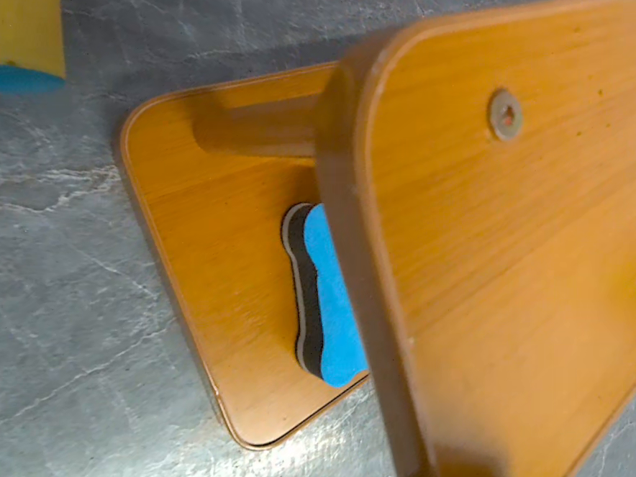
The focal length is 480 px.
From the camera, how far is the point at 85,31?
0.178 metres

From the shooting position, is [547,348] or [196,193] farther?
[196,193]

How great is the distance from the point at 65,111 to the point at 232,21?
64mm

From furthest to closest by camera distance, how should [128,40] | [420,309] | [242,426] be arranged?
[242,426], [128,40], [420,309]

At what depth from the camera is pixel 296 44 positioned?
211 millimetres

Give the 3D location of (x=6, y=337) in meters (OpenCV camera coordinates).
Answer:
(-0.090, 0.028, 0.178)

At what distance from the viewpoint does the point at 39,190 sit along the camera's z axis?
177 mm

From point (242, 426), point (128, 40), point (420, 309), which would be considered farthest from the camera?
point (242, 426)

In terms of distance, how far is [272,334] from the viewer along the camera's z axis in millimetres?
206

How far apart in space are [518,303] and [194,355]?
15.0 cm

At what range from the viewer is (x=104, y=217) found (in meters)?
0.186

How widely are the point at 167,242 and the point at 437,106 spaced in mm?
140

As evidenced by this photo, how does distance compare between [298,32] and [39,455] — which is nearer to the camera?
[39,455]

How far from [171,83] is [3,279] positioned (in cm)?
7.7

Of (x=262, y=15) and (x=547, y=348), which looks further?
(x=262, y=15)

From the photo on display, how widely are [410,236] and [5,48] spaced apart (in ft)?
0.427

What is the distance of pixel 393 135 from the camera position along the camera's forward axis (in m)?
0.062

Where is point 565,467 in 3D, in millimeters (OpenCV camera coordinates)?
(50, 44, 89)

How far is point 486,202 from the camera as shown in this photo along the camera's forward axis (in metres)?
0.072

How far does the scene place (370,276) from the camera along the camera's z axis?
0.065m

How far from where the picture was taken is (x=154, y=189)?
18.3 cm

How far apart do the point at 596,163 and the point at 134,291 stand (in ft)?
0.524

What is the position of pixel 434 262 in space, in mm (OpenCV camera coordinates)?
(17, 3, 68)
